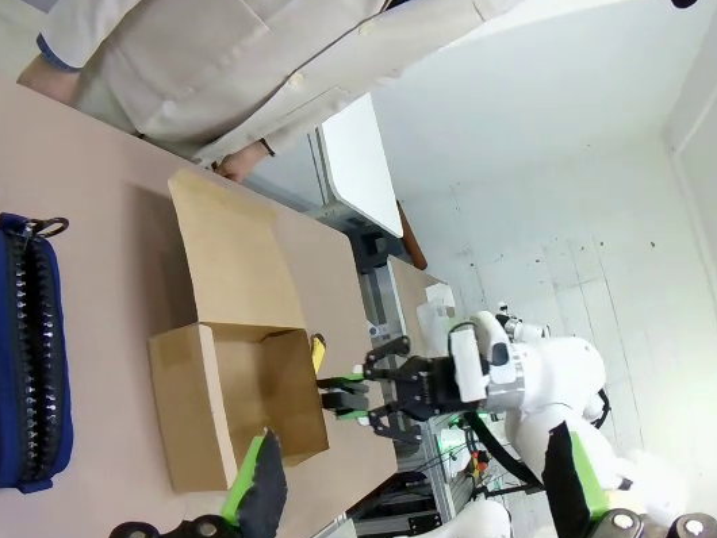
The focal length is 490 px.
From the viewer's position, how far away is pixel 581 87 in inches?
91.30

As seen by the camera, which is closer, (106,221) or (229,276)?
(106,221)

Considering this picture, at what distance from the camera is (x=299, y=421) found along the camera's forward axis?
0.702 meters

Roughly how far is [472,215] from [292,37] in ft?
9.687

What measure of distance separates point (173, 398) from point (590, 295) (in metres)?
3.116

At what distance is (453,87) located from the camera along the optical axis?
225.4 centimetres

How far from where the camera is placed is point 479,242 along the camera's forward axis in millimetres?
3355

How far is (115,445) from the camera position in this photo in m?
0.444

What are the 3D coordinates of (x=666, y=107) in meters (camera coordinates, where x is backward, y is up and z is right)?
(-2.532, 1.041, 1.903)

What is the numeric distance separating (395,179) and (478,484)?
6.411 feet

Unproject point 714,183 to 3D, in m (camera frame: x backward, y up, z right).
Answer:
(-2.374, 0.549, 2.132)

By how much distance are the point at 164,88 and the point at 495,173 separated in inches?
117.38

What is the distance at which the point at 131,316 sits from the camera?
524mm

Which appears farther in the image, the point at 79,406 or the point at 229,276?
the point at 229,276

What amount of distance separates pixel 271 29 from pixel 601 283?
10.095ft

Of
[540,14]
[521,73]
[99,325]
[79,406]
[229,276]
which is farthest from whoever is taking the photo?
[521,73]

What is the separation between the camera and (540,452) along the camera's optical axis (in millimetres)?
554

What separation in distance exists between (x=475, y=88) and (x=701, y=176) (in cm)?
162.9

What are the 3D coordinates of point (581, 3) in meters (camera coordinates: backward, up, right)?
(-1.691, 1.124, 0.907)

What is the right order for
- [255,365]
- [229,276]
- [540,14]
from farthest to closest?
1. [540,14]
2. [255,365]
3. [229,276]

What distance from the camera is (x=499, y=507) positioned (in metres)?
0.924

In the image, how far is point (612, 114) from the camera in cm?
260.6

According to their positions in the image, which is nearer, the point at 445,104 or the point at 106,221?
the point at 106,221
